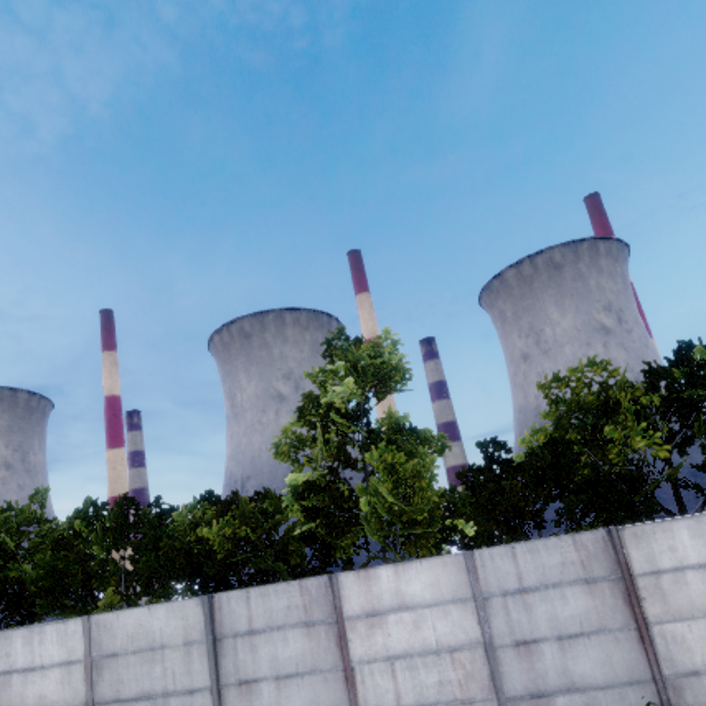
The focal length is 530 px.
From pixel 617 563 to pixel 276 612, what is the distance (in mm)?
7111

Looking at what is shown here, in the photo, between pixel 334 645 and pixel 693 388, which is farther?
pixel 693 388

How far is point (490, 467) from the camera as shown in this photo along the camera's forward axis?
51.6 feet

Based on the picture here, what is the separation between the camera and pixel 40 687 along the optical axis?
10.7 metres

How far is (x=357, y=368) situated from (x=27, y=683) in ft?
35.9

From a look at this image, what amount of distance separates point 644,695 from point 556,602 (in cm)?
214

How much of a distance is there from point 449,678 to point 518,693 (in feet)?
4.33

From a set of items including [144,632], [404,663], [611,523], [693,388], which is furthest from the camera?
[693,388]

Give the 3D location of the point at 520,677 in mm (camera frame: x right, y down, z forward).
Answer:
(3258, 6414, 9840)

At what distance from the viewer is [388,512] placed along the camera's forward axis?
11.9 meters

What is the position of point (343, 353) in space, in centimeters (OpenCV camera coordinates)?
(-31, 16, 1504)

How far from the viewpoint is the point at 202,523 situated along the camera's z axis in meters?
13.9

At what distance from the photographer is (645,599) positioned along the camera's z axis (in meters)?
9.97

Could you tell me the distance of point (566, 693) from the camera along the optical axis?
9.66m

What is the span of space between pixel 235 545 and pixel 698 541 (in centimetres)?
1097

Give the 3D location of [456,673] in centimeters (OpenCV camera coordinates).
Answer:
(205, 649, 1001)

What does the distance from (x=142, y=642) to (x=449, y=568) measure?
6963 mm

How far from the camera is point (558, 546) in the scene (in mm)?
10607

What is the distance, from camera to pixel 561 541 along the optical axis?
34.9ft

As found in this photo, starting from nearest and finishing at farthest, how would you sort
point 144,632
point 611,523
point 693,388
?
point 144,632 < point 611,523 < point 693,388

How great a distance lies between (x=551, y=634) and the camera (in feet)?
33.0

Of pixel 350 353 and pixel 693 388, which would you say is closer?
pixel 350 353
